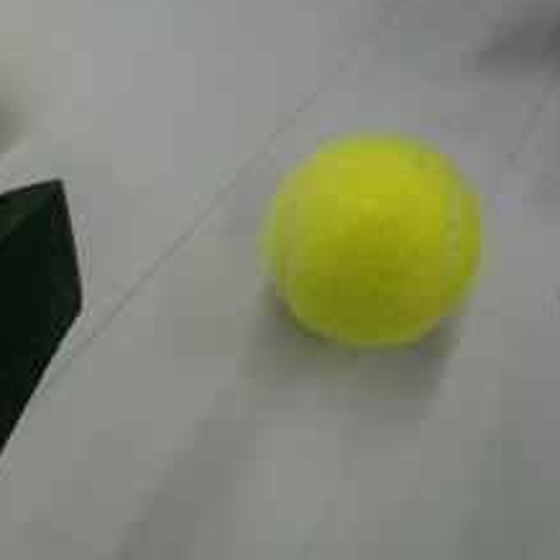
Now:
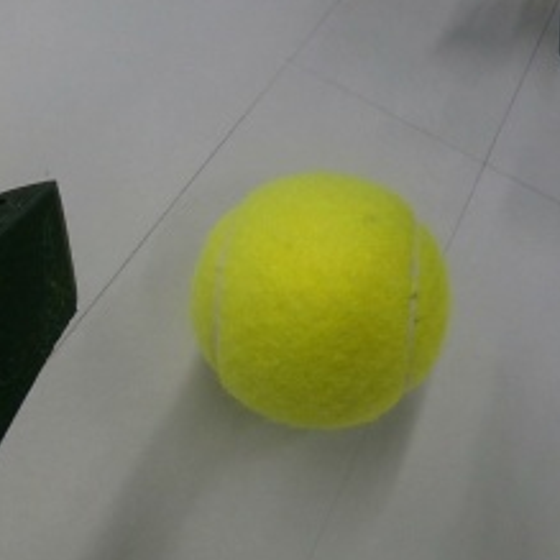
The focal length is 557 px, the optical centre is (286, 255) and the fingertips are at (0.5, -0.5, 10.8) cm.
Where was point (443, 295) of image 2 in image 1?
[475, 232]
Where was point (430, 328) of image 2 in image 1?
[465, 255]
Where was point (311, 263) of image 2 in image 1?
[370, 191]
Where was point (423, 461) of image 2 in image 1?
[454, 394]
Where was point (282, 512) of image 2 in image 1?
[332, 424]
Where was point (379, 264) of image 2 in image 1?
[426, 195]
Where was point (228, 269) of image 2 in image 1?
[303, 198]
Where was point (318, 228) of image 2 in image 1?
[376, 167]
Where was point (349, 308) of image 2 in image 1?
[400, 226]
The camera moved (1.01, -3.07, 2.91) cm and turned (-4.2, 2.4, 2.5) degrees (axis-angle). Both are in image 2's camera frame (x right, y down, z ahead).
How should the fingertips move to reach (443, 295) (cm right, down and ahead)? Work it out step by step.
Match in image 1: (475, 232)
Lens distortion: small
Without the rotation = (475, 232) rotated by (4.2, -2.4, -2.5) degrees = (448, 184)
Parallax in y = 184 - 295 = -111 px
Pixels from centre = 184 - 255 = -71 px
Depth = (focal length * move down - pixels from centre * move ahead) / parallax = (557 * (-3.07) - (-71) * 2.91) / (-111) = (-1709.99 - (-206.61)) / (-111) = -1503.38 / (-111) = 13.5 cm
Right of the camera = (x - centre x) * depth / focal length = (443 - 286) * 13.5 / 557 = 3.8 cm
Down from the camera = (y - centre y) * depth / focal length = (295 - 255) * 13.5 / 557 = 1.0 cm
From the fingertips = (right, down, depth) - fingertips = (3.8, 1.0, 13.5) - (0.5, -0.5, 10.8) = (3.3, 1.5, 2.7) cm
Between the fingers? no
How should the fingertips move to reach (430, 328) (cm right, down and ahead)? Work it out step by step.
Match in image 1: (465, 255)
Lens distortion: small
Without the rotation = (465, 255) rotated by (4.2, -2.4, -2.5) degrees = (439, 207)
Parallax in y = 207 - 328 = -121 px
Pixels from centre = 207 - 255 = -48 px
Depth = (focal length * move down - pixels from centre * move ahead) / parallax = (557 * (-3.07) - (-48) * 2.91) / (-121) = (-1709.99 - (-139.68)) / (-121) = -1570.31 / (-121) = 13.0 cm
Right of the camera = (x - centre x) * depth / focal length = (430 - 286) * 13.0 / 557 = 3.4 cm
Down from the camera = (y - centre y) * depth / focal length = (328 - 255) * 13.0 / 557 = 1.7 cm
From the fingertips = (right, down, depth) - fingertips = (3.4, 1.7, 13.0) - (0.5, -0.5, 10.8) = (2.9, 2.2, 2.2) cm
Between the fingers? no
